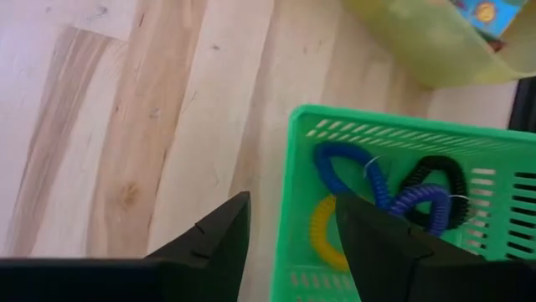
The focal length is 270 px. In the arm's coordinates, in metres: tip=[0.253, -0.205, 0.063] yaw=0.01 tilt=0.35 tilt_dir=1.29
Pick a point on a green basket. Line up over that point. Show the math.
Green basket: pixel (494, 152)
Going straight down, the gripper lands at: (287, 192)
Offset right in the image ≈ 0.132 m
Offset up in the image ≈ 0.018 m
Image right, in the arm's axes = (cos(yaw), sin(yaw)) = (cos(0.01), sin(0.01)) = (1.000, 0.010)
Image up, in the arm's axes = (-sin(yaw), cos(yaw)) = (-0.010, 1.000)
Move = offset right · image right + offset up · image up = 0.132 · (1.000, 0.010) + 0.018 · (-0.010, 1.000) = (0.132, 0.019) m
Target = tip + move = (0.253, -0.205) + (0.132, 0.019) = (0.385, -0.186) m
Distance to move = √(0.132² + 0.019²) = 0.133 m
Already lined up (within 0.02 m)? 0.133 ≥ 0.02, so no
